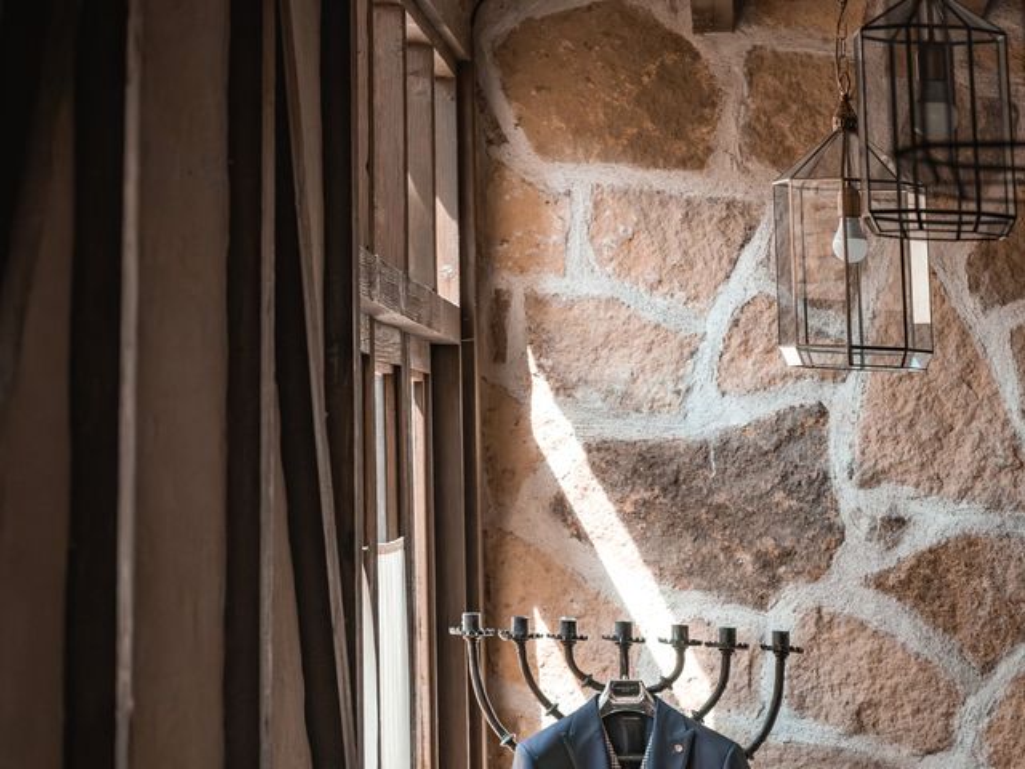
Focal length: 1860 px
### I'd like to know the distance between the black metal candelabra at column 623, row 644 and the clothes hanger at column 627, row 707. [m]
~0.11 m

### Which object lies further away from the lens, the black metal candelabra or the spot at pixel column 492, row 144?
the spot at pixel column 492, row 144

### I need to know if the irregular stone block at column 727, row 507 is closer than 2 m to the camera. Yes or no?
no

### Depth to the black metal cage lamp at column 844, row 268, please. [m]
~3.23 m

